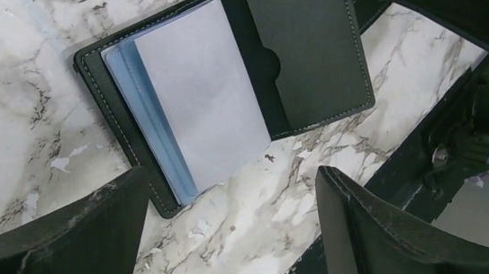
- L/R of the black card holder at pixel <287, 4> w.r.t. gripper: Right.
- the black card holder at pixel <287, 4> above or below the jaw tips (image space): Above.
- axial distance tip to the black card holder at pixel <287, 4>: 114 millimeters.
